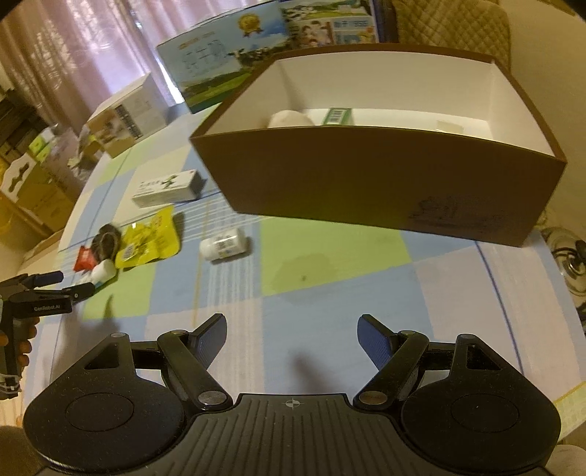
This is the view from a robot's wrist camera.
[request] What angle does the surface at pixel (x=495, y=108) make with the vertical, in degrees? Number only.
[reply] 2
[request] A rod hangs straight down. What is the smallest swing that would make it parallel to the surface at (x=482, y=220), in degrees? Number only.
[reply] 1
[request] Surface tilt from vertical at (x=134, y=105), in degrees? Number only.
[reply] 1
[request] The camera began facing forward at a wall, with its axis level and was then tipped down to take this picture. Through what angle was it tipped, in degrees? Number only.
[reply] 52
